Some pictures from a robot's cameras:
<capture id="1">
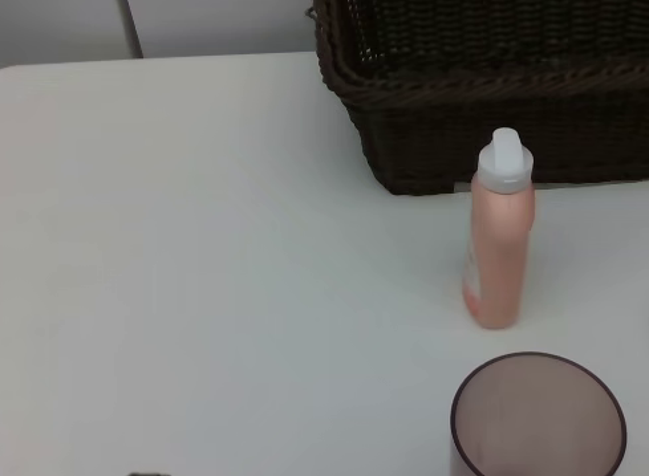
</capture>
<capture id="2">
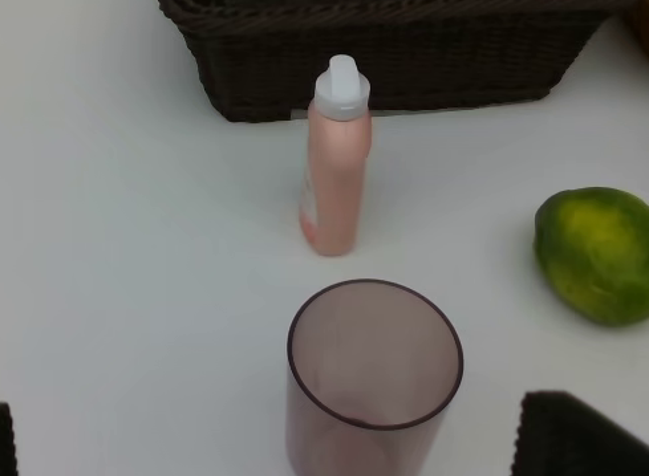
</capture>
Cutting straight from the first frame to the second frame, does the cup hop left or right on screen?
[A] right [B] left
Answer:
[B] left
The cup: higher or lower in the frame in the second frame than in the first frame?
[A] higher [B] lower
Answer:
[A] higher
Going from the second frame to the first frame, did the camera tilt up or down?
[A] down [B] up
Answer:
[B] up
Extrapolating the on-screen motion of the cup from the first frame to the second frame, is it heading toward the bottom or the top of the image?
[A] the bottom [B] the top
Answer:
[B] the top
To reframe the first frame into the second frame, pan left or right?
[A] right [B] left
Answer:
[A] right
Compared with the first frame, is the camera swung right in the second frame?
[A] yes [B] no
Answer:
[A] yes
